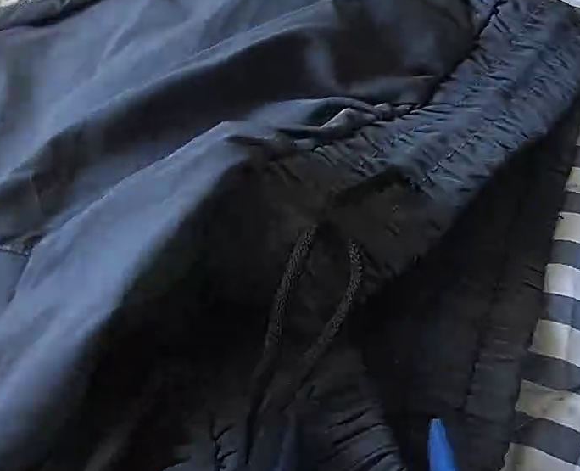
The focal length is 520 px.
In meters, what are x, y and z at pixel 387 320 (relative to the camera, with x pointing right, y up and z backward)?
(0.028, -0.025, -0.150)

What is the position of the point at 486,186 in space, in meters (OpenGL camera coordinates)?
(0.063, 0.017, -0.159)

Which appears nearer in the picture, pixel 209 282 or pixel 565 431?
pixel 565 431

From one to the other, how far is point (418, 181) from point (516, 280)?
1.69 inches

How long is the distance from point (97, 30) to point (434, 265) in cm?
32.5

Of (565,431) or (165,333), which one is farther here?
(165,333)

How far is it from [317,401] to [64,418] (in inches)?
3.30

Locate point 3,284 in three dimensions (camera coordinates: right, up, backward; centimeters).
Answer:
(-13.2, -1.9, -21.3)

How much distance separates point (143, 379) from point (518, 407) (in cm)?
11.2

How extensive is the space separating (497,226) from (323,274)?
2.38 inches

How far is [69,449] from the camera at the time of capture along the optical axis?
0.151 meters

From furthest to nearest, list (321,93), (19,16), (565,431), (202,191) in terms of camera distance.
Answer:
1. (19,16)
2. (321,93)
3. (202,191)
4. (565,431)

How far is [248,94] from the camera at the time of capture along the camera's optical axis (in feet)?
0.677

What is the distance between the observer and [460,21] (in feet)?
0.647

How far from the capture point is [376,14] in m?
0.202

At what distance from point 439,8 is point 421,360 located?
0.146 m

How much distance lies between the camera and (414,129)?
173mm

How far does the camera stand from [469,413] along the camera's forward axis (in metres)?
0.130

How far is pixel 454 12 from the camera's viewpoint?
0.199m

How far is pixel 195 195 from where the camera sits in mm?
146

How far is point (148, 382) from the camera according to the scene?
15.5 cm

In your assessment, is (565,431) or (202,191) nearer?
(565,431)

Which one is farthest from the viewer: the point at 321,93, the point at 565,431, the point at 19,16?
the point at 19,16
